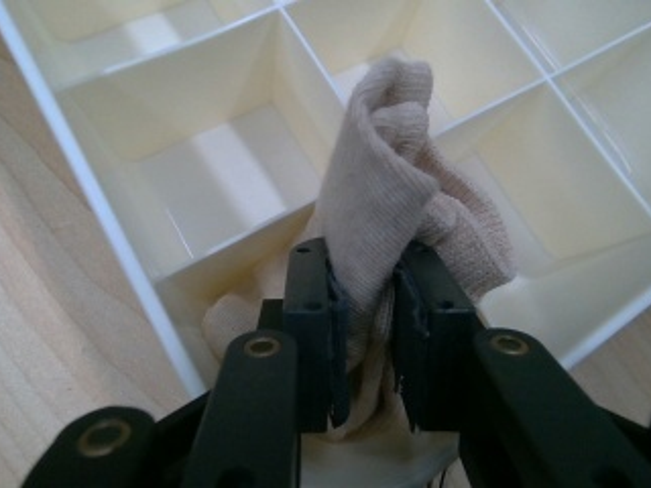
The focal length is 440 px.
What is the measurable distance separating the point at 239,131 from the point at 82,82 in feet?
0.203

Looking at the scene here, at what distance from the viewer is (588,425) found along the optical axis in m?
0.052

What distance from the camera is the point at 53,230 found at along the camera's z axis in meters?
0.151

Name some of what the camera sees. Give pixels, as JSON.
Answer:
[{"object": "beige sock", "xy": [389, 192]}]

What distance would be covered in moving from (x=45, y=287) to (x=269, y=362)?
0.385 ft

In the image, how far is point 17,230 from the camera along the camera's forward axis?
14.9 cm

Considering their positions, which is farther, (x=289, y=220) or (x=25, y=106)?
(x=25, y=106)

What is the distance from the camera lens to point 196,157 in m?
0.162

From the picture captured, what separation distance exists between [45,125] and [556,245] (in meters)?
0.195

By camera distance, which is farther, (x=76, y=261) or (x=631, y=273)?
(x=76, y=261)

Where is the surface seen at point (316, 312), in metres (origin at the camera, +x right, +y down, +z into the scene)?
(-0.002, 0.011, 0.072)

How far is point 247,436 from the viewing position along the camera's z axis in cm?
5.2

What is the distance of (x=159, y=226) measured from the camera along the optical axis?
0.152 meters

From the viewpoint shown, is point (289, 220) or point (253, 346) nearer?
point (253, 346)

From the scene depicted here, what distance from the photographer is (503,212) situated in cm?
17.7

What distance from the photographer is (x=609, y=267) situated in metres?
0.130

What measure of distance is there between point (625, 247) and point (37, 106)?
208 mm

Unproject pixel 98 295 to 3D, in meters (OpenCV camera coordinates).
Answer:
(-0.076, 0.017, 0.147)
